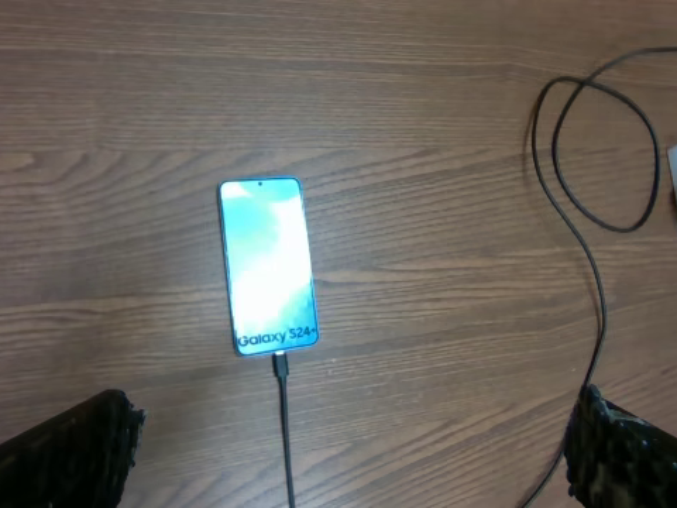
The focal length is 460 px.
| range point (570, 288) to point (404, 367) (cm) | 22.9 |
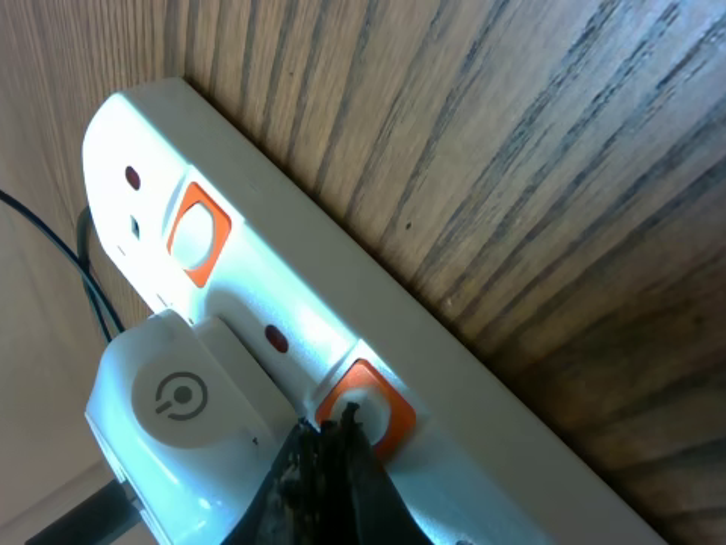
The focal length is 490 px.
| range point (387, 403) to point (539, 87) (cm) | 6.1 |
